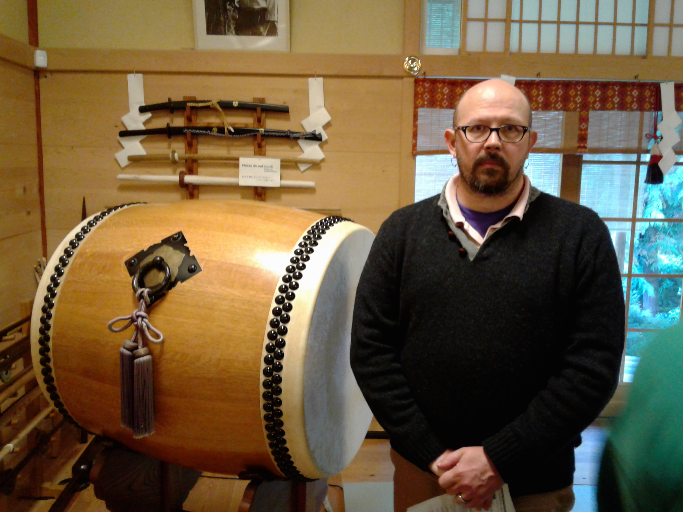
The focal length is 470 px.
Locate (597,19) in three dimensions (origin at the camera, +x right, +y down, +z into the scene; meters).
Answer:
(1.38, -1.28, 2.53)

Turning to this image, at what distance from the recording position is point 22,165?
93.0 inches

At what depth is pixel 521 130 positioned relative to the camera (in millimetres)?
1111

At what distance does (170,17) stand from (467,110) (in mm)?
2019

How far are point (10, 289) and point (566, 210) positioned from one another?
2463 millimetres

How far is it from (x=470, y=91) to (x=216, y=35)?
5.89 ft

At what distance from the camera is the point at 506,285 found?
1.05m

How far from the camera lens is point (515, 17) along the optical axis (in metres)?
2.52

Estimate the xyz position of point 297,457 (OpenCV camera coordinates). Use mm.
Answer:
(-116, 527, 1216)

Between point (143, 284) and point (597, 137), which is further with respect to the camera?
point (597, 137)

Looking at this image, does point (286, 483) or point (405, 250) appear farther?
point (286, 483)

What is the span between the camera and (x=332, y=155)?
254 centimetres

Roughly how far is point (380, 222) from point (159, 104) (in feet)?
4.34

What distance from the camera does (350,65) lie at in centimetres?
245

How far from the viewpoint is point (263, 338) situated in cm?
116

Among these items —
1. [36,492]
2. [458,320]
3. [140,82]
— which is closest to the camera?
[458,320]

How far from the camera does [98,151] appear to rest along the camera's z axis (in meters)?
2.53

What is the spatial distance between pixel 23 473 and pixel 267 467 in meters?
1.45

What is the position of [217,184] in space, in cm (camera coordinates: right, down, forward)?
(-66, -38, 249)

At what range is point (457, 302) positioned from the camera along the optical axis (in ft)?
3.54

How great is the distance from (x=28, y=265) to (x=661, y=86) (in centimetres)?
346

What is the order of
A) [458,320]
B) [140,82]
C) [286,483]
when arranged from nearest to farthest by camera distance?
[458,320]
[286,483]
[140,82]
